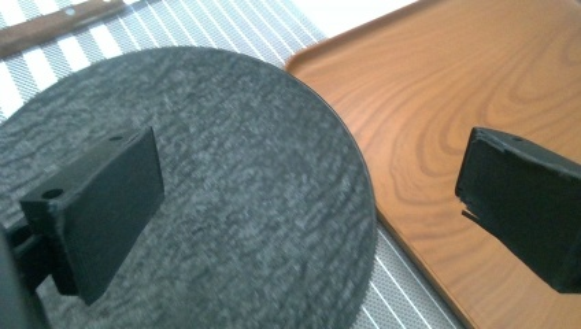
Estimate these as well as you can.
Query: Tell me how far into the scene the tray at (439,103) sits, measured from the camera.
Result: approximately 23.7 cm
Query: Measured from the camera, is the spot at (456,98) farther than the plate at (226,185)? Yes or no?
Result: yes
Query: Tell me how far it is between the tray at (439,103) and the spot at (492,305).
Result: approximately 14.6 cm
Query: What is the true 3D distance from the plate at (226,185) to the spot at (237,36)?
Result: approximately 13.6 cm
